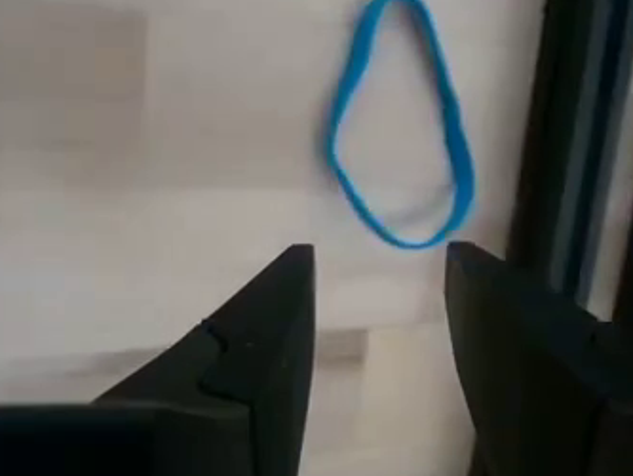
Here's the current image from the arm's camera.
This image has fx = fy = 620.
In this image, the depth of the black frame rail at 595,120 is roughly 0.19 m.
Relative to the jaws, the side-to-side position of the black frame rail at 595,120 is 0.07 m right.
